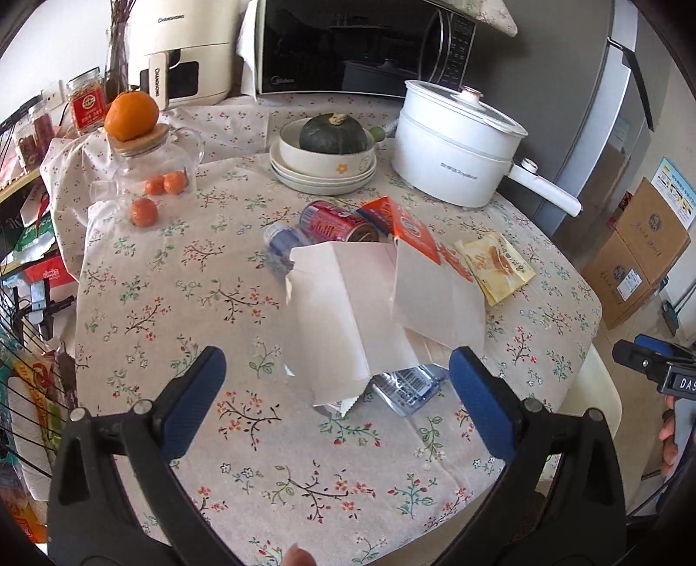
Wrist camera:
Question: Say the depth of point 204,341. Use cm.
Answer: 22.8 centimetres

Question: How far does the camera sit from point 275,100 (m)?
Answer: 0.423 metres

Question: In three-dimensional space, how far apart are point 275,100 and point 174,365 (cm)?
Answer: 46.9 centimetres

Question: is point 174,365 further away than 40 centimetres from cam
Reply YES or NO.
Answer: NO

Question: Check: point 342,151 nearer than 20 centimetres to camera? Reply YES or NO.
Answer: NO

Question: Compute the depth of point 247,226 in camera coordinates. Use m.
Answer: 0.334 metres

